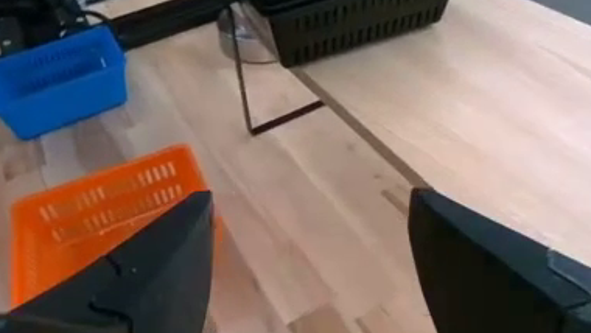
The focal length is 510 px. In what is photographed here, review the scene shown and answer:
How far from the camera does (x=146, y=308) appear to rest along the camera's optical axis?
2.52 inches

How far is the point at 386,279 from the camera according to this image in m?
0.40

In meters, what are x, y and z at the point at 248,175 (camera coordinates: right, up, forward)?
(-0.046, -0.008, 0.492)

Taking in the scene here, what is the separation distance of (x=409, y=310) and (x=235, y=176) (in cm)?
20.3

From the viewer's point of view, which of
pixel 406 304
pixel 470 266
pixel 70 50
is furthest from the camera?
pixel 70 50

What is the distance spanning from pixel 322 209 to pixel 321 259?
0.173 ft

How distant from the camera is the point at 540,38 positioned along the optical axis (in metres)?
0.36

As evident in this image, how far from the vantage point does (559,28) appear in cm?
36.2

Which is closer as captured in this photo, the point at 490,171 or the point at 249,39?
the point at 490,171

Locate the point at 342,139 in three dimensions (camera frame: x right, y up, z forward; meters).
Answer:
(0.047, 0.028, 0.517)

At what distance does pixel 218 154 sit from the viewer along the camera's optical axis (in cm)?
51.6

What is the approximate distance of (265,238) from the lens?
434 mm

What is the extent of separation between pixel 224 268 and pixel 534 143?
249 mm

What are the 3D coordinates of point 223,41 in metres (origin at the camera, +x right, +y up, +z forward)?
(-0.095, 0.164, 0.651)

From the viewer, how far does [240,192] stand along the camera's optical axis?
1.561ft

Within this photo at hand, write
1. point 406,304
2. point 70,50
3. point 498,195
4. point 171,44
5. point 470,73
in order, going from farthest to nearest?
point 171,44 → point 70,50 → point 406,304 → point 470,73 → point 498,195

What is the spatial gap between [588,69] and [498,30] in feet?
0.23

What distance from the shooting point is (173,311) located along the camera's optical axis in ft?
0.25

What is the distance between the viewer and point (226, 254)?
16.79 inches

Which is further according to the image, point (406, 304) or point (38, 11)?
point (38, 11)

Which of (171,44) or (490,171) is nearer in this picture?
(490,171)

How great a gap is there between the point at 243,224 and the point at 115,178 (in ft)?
0.38

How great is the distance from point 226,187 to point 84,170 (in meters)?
0.15
